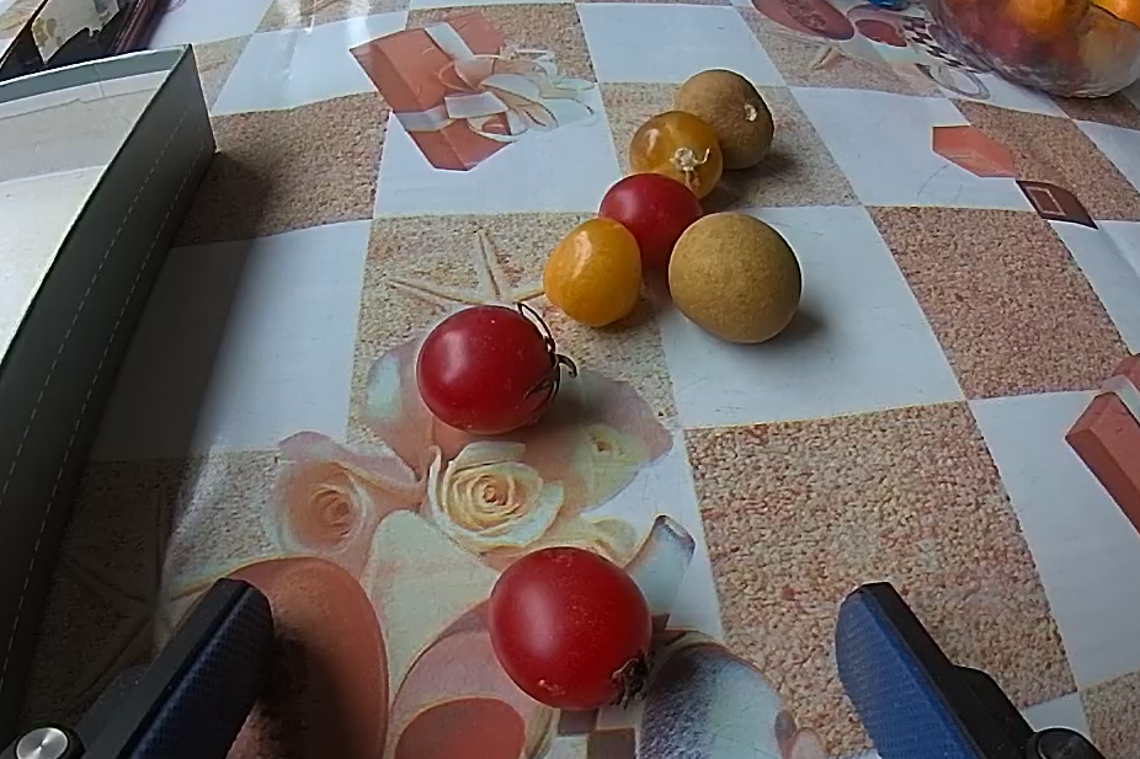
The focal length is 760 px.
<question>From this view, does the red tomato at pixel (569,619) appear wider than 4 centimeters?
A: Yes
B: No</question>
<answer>B</answer>
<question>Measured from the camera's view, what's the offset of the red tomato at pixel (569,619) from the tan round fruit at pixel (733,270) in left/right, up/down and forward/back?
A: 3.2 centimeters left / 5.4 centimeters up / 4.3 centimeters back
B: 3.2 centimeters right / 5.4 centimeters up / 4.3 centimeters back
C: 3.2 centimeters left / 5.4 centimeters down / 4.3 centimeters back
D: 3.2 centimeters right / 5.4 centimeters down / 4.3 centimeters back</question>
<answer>C</answer>
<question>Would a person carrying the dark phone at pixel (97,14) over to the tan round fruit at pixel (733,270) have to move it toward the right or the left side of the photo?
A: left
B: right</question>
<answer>B</answer>
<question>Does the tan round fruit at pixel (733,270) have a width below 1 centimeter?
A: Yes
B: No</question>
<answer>B</answer>
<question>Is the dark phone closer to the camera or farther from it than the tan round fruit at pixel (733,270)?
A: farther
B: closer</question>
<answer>A</answer>
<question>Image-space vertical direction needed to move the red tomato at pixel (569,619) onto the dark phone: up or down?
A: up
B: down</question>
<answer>A</answer>
